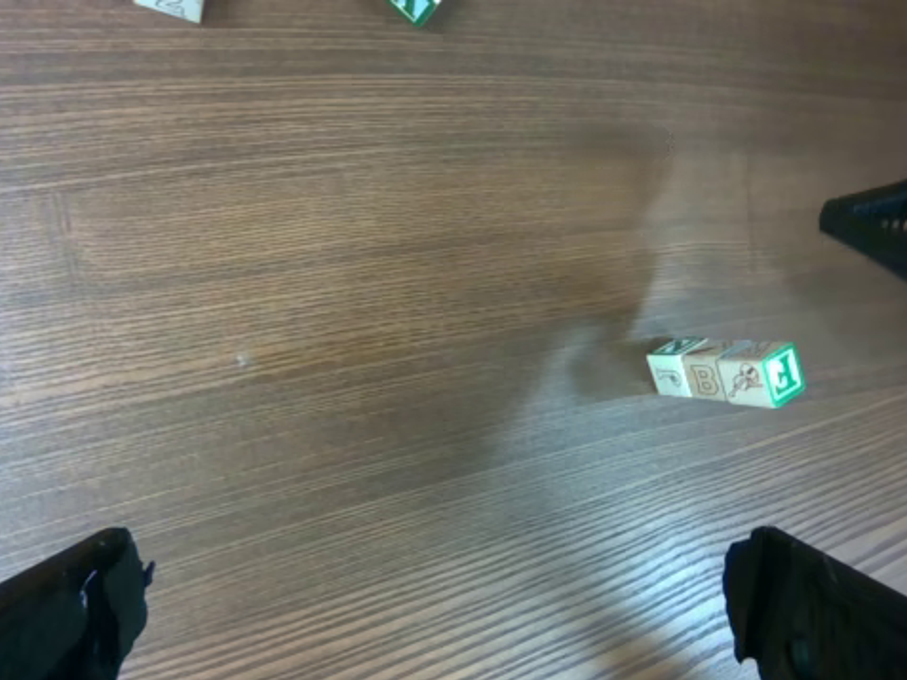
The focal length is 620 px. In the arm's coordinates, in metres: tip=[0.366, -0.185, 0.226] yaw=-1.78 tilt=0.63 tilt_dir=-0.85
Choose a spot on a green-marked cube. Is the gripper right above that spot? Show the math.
Green-marked cube: at (757, 369)
Spot straight below the gripper: (256, 421)
Offset right in the picture ≈ 0.261 m
Offset up in the picture ≈ 0.029 m
Picture right, in the arm's axes = (cos(yaw), sin(yaw)) = (cos(-1.78), sin(-1.78)) = (-0.208, -0.978)
Picture up, in the arm's axes = (-sin(yaw), cos(yaw)) = (0.978, -0.208)
Move = offset right × picture right + offset up × picture up = 0.261 × (-0.208, -0.978) + 0.029 × (0.978, -0.208) = (-0.026, -0.261) m
Goal = tip + move = (0.366, -0.185) + (-0.026, -0.261) = (0.340, -0.446) m
Distance to move = √((-0.026)² + (-0.261)²) = 0.262 m
Lined up (within 0.02 m)? 0.262 ≥ 0.02, so no
